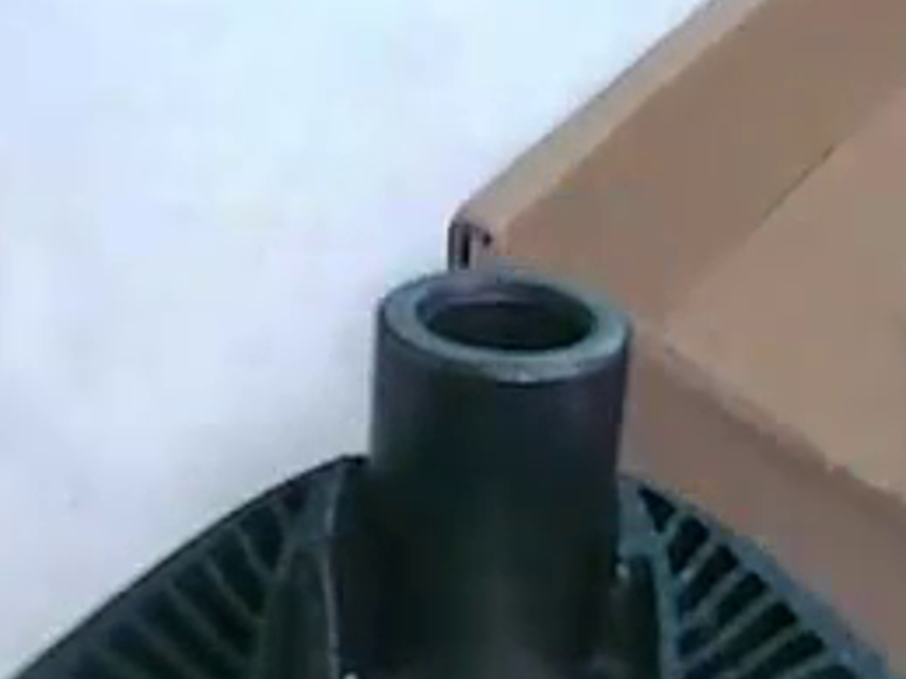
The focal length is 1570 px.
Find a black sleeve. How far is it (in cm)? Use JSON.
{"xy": [498, 519], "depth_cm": 11.7}
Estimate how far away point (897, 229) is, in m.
0.250
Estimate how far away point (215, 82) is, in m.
0.291
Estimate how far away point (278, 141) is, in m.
0.279
